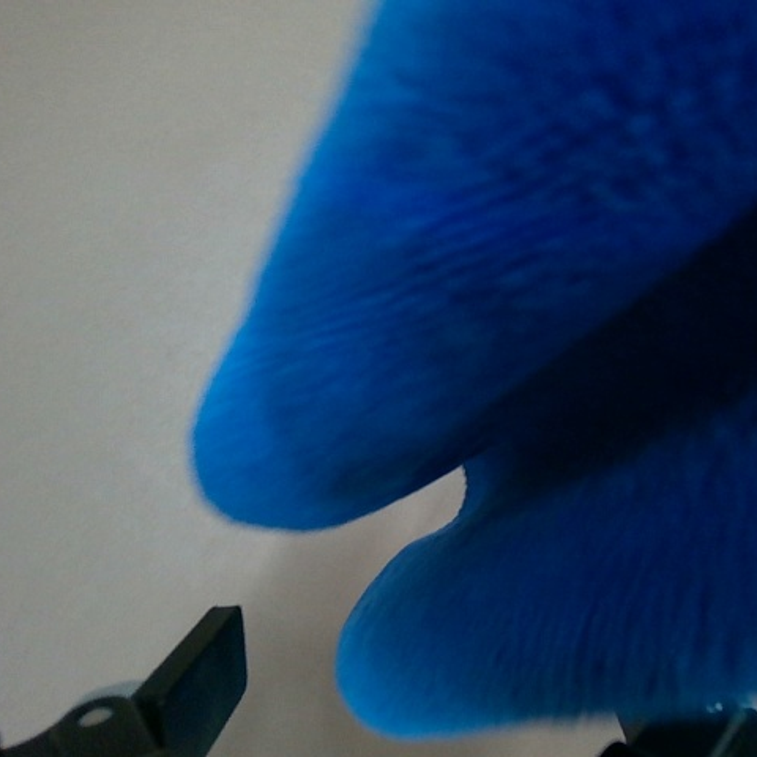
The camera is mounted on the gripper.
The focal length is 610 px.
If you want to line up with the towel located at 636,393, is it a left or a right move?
right
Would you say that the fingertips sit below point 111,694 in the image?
no
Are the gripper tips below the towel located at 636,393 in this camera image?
yes
